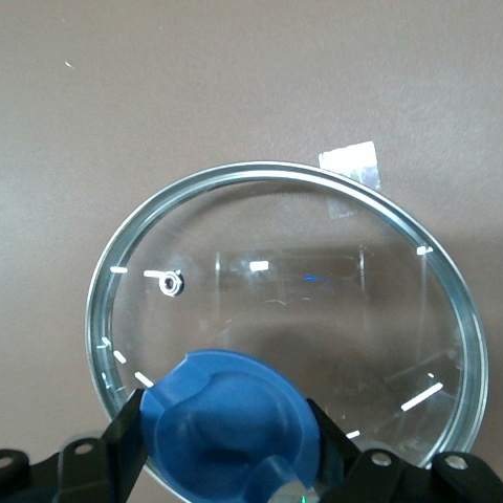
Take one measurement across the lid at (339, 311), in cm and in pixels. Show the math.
Real size ≈ 17.0 cm
Edges: (94, 272), (482, 335)
Size in the image = √((482 − 94)² + (335 − 272)²) = 393 px
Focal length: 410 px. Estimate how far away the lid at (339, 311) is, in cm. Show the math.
Distance from the camera = focal length × real size ÷ size in the image = 410 × 17.0 ÷ 393 = 17.7 cm
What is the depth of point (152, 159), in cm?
19.9
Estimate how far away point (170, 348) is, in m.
0.20
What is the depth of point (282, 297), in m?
0.18
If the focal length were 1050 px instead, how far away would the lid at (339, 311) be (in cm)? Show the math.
Distance from the camera = focal length × real size ÷ size in the image = 1050 × 17.0 ÷ 393 = 45.4 cm
